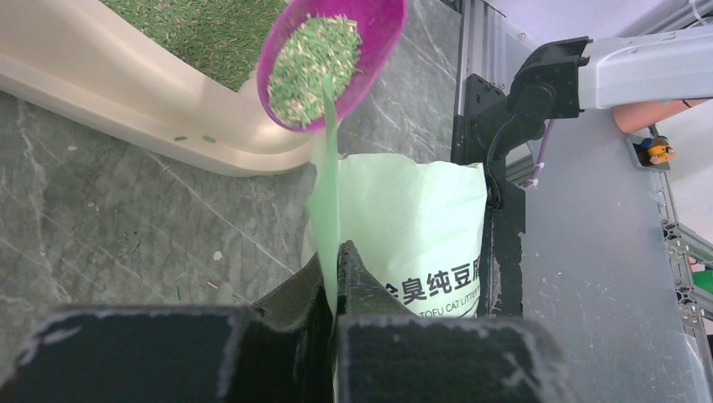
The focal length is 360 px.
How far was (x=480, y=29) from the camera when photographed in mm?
584

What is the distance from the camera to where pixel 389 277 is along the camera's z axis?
0.578ft

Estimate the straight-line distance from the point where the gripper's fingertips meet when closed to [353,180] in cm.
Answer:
5.2

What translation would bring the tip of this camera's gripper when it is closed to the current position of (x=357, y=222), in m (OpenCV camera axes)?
(0.007, -0.008, 0.036)

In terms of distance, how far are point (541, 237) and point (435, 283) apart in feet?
1.24

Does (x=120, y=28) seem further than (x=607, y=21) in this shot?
No

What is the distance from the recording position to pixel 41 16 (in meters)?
0.17

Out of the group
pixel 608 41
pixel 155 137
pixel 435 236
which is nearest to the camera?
pixel 435 236

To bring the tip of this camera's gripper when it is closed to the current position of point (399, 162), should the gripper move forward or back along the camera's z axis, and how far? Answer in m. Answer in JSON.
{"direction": "forward", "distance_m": 0.032}

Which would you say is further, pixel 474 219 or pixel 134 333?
pixel 474 219

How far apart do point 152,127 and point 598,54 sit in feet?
1.31

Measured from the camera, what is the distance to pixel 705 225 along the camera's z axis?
1.39 meters

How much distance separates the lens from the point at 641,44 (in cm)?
33.9

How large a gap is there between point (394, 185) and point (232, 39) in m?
0.27

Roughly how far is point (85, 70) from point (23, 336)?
16.7 centimetres

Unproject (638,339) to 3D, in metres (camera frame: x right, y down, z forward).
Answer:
(0.411, 0.198, 0.521)

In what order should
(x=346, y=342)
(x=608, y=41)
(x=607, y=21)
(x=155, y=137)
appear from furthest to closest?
(x=607, y=21), (x=608, y=41), (x=155, y=137), (x=346, y=342)

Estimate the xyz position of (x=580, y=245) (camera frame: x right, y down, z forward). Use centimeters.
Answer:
(32.7, 6.1, 52.4)

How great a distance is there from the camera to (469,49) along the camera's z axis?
552 millimetres

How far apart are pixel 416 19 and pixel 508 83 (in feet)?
0.59

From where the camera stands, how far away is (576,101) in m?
0.37

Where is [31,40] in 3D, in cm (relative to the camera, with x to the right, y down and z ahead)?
(-16.5, -8.3, 18.4)

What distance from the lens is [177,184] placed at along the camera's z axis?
29.2cm

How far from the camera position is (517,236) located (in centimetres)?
46.1

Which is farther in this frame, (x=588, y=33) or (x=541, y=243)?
(x=588, y=33)

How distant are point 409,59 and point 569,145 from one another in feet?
1.06

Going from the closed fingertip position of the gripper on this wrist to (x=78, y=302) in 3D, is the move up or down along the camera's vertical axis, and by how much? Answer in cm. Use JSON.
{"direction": "down", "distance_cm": 4.8}
